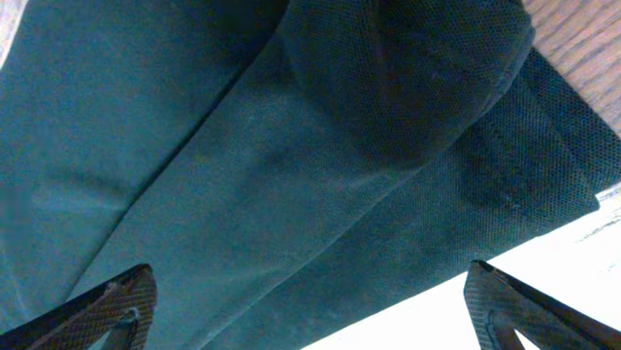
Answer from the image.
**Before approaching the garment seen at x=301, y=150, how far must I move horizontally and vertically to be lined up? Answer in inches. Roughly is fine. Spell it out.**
Zero inches left / one inch up.

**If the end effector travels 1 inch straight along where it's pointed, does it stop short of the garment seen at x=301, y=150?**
Yes.

